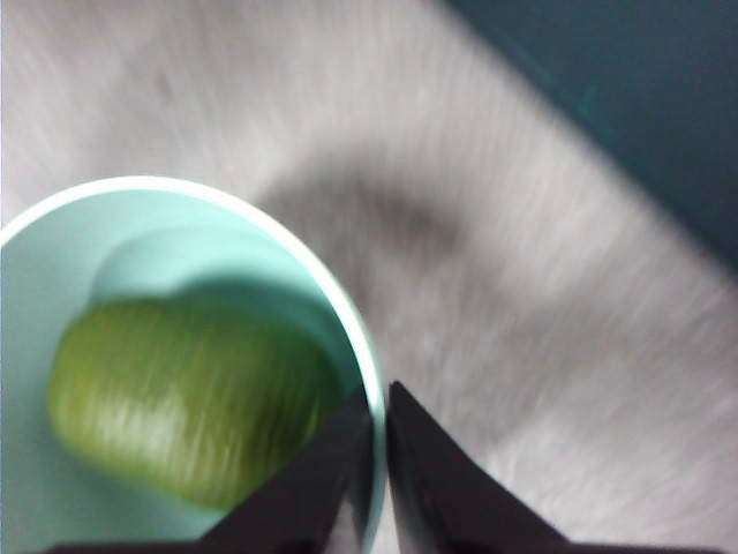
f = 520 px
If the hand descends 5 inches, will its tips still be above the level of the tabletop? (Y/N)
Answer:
N.
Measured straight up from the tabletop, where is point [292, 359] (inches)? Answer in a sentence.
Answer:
Its height is 2.0 inches.
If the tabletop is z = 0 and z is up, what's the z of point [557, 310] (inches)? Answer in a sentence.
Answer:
It's 0.0 inches up.
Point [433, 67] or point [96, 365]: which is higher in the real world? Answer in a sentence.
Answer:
It's point [96, 365].
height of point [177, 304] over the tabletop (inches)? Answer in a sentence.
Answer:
Its height is 2.2 inches.
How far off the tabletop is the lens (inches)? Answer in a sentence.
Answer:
It's 6.9 inches up.
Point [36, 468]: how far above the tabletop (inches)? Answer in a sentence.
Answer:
Its height is 2.3 inches.
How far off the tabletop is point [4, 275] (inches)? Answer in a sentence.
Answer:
Its height is 2.9 inches.
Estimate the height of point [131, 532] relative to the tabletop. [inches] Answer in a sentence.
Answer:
Its height is 1.8 inches.
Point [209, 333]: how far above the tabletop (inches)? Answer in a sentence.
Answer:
It's 2.4 inches up.
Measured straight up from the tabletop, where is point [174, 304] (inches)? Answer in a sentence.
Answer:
Its height is 2.2 inches.
